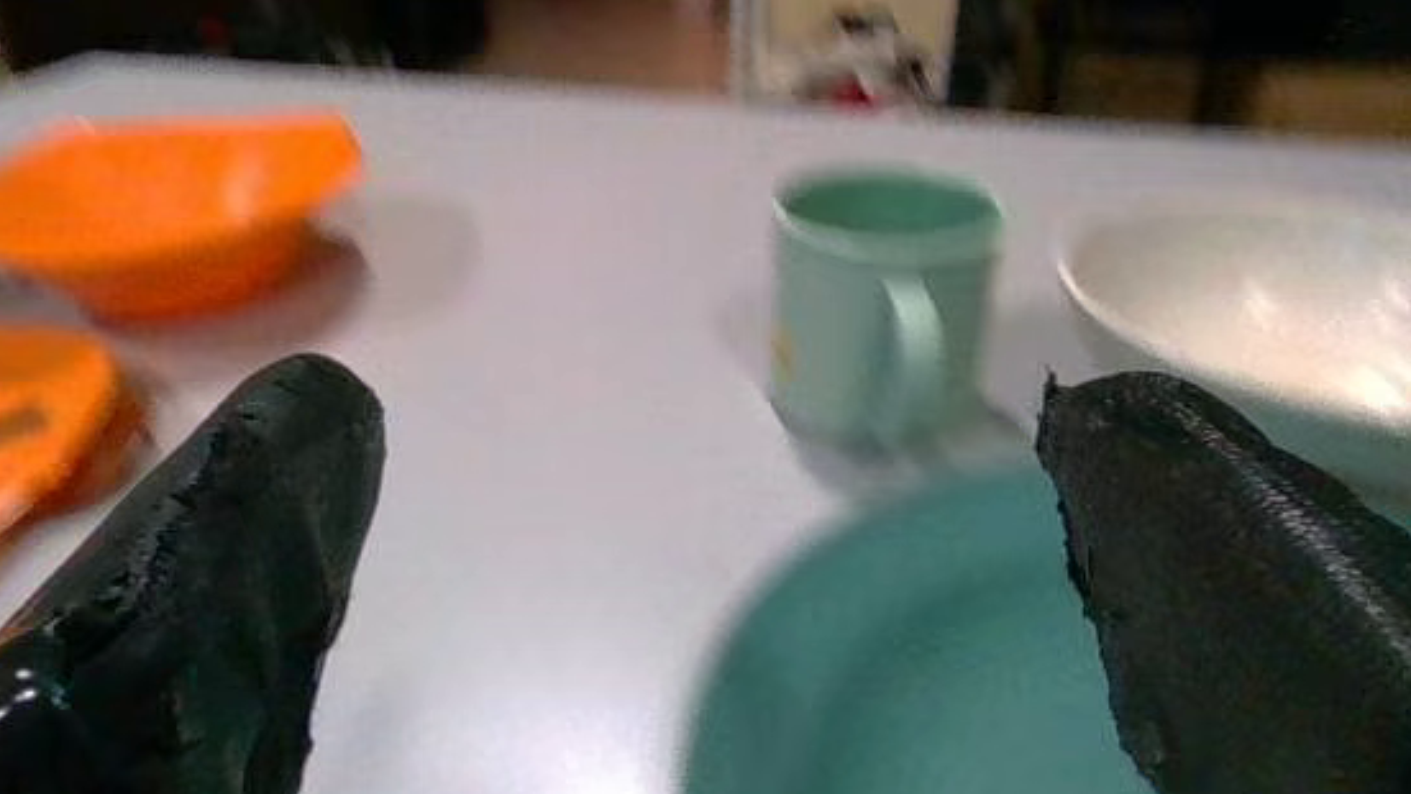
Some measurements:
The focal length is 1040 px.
The direct distance between the green mug at (884,252) and the plate at (912,782) works out to 6.0 inches.
The green mug has a width of 2.7 inches.
The estimated depth of the green mug from the camera is 12.5 inches.
